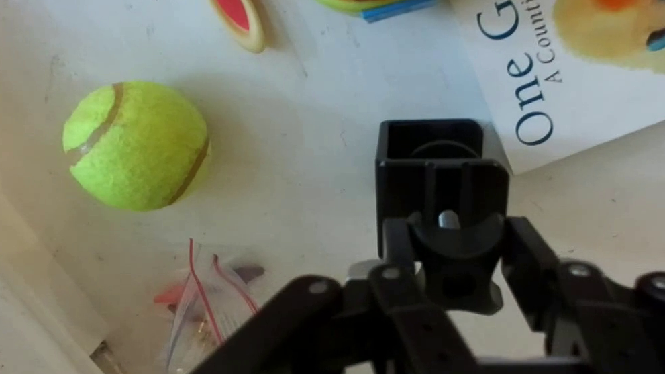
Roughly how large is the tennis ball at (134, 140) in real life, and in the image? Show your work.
Actual size ≈ 5.7 cm
Endpoints: (123, 82), (149, 209)
Apparent size = √((149 - 123)² + (209 - 82)²) = 130 px
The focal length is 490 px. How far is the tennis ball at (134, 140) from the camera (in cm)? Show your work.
Depth = focal length · actual size / apparent size = 490 · 5.7 / 130 = 21.5 cm
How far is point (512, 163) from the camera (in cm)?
25.0
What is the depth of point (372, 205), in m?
0.28
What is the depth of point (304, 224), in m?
0.28
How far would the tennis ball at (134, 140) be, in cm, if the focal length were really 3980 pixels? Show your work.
Depth = focal length · actual size / apparent size = 3980 · 5.7 / 130 = 174.5 cm
